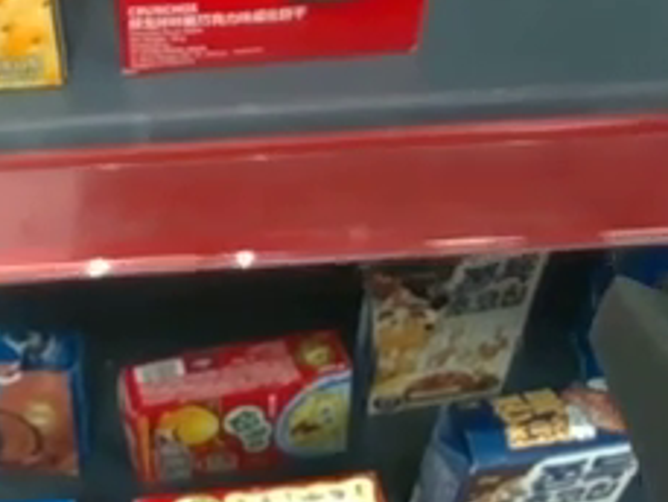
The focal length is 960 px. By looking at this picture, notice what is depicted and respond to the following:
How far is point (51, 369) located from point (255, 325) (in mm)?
141

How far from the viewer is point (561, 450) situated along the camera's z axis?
52.8 cm

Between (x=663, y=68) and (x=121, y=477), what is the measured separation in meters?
0.443

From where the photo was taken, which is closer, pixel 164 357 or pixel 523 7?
pixel 523 7

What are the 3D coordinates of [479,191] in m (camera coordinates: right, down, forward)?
(0.044, -0.018, 0.318)

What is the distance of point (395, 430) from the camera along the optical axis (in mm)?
685

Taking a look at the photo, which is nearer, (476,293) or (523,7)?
(523,7)

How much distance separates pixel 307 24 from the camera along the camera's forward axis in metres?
0.313

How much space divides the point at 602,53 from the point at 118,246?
0.555 feet

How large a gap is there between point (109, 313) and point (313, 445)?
164 millimetres

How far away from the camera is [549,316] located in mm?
745

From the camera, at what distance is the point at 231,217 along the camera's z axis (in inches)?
11.95

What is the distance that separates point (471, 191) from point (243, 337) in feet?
1.154

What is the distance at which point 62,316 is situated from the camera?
0.630 meters

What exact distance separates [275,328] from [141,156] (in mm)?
370

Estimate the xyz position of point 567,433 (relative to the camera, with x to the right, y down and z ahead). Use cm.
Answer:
(12.0, 9.7, 52.7)

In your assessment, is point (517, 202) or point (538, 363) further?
point (538, 363)

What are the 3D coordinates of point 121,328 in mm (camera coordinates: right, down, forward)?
(-143, 52, 639)

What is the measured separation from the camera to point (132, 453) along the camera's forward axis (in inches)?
24.55

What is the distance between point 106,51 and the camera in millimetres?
316

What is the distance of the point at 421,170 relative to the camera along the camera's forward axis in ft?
1.019
